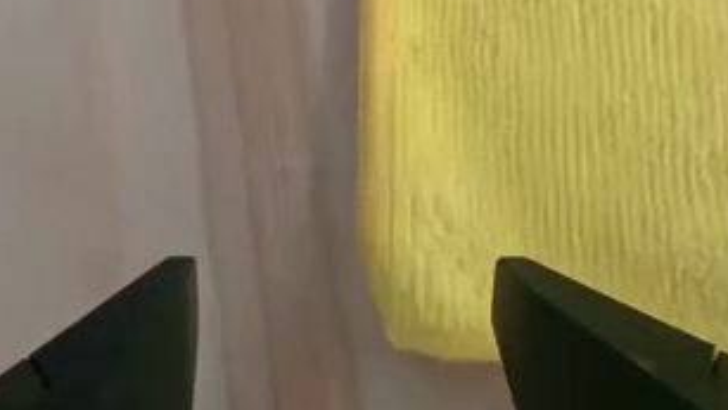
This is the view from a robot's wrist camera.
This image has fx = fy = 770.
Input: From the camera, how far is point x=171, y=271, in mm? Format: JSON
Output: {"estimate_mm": 97}
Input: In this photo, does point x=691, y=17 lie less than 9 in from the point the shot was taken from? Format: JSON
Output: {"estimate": true}
